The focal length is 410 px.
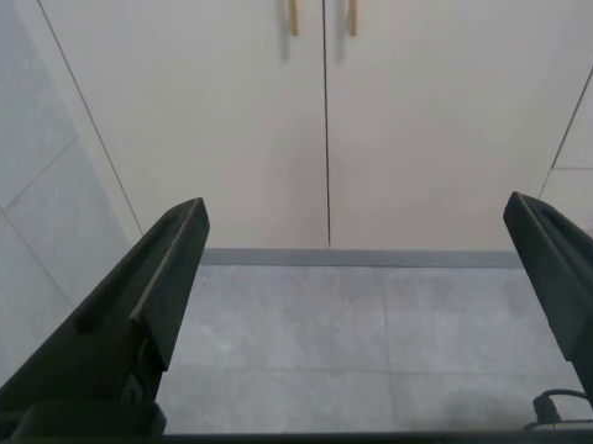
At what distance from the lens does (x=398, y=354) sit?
76.3cm

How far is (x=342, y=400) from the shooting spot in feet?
2.341

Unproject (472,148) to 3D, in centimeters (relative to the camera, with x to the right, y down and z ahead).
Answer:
(28.8, -12.0, 63.9)

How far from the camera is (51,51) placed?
1.924 ft

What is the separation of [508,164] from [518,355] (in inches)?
14.69

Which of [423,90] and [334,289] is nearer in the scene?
[423,90]

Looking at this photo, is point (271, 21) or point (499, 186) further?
point (499, 186)

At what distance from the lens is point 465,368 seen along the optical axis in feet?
2.403

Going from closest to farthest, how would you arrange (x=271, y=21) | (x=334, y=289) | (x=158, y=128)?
(x=271, y=21) < (x=158, y=128) < (x=334, y=289)

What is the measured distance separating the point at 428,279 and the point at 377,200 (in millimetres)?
276

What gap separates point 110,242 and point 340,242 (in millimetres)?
438

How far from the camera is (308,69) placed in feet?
1.880

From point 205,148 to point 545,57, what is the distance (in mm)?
526

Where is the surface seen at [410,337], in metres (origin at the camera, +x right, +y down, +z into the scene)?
(0.228, 0.231, 0.787)

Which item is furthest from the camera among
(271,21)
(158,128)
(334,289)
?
(334,289)

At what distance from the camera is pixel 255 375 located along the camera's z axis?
2.496 feet

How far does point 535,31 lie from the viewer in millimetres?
508

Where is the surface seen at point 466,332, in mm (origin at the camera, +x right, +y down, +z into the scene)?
(342, 223, 784)

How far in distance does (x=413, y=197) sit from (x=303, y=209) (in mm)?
204

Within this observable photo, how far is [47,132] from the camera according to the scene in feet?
2.008

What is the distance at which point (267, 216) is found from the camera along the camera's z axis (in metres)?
0.782

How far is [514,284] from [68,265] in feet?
2.847

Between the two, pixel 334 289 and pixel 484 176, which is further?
pixel 334 289
